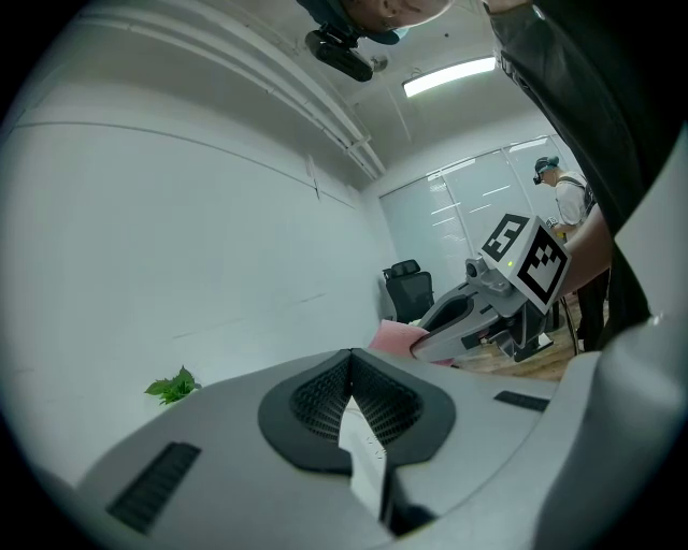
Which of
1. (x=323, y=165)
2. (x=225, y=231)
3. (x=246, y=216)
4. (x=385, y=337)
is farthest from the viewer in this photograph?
(x=323, y=165)

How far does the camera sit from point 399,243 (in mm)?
2482

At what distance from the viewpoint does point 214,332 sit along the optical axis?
0.572 metres

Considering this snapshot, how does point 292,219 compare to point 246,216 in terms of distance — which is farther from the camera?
point 292,219

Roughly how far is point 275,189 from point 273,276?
68.7 centimetres

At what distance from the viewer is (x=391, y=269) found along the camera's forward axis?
201.5cm

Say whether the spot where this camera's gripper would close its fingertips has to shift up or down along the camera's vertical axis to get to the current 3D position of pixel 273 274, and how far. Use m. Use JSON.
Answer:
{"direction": "up", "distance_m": 0.056}

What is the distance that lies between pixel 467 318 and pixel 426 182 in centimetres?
272.9

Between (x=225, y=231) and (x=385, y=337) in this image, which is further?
(x=225, y=231)

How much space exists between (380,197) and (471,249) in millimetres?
1644

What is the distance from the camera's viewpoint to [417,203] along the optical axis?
2.271m

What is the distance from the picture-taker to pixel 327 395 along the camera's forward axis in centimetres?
7.9

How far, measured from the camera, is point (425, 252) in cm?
230.8

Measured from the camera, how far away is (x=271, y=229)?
0.983 metres

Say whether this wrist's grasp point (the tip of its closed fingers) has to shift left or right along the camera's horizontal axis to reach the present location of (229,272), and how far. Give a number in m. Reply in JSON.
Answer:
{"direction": "left", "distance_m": 0.590}

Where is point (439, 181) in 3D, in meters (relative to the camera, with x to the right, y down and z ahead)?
(1.385, -1.425, 2.065)

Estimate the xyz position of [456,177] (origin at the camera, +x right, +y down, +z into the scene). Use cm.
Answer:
(161.8, -144.9, 193.6)

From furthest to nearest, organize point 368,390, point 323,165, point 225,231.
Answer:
point 323,165
point 225,231
point 368,390

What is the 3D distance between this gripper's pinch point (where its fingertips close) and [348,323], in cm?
137.4

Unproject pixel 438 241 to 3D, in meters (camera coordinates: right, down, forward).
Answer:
(1.339, -0.501, 2.196)

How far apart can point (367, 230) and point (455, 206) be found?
137.0cm

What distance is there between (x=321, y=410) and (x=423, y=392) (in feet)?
0.181

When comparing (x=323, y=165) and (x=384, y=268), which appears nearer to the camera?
(x=323, y=165)

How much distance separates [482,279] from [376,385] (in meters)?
0.159

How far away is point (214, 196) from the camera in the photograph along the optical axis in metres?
0.687

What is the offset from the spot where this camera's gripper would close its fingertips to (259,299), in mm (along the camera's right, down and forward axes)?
(-478, 77, 693)

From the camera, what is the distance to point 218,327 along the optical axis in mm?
593
